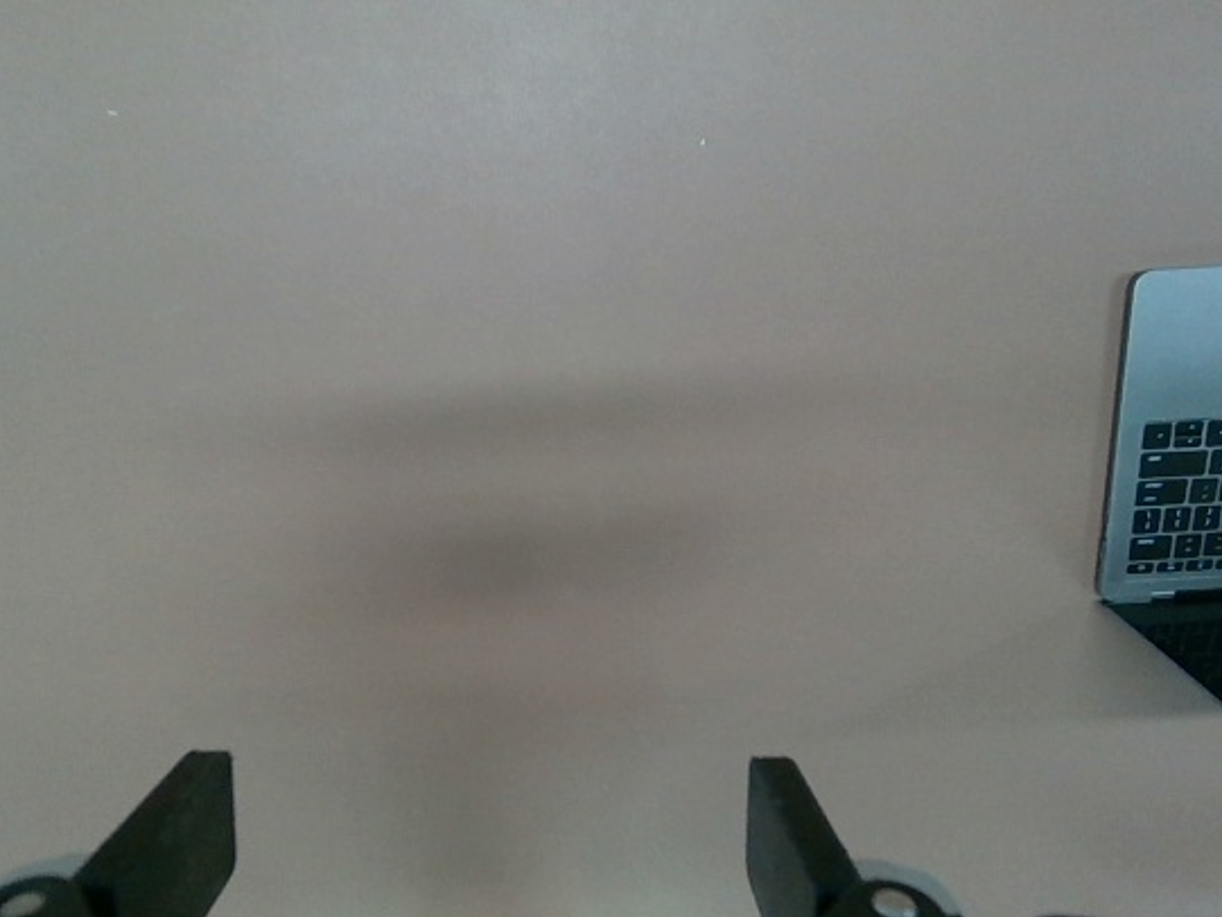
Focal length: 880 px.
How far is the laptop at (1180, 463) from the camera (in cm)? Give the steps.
Physical size ~ 23.0 cm
Endpoints: (1180, 269), (1180, 665)
Size in the image = 665 - 269 = 396 px
Depth = focal length * physical size / size in the image = 880 * 23.0 / 396 = 51.1 cm
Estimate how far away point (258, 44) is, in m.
0.467
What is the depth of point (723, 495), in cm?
53.8
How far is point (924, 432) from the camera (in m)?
0.531
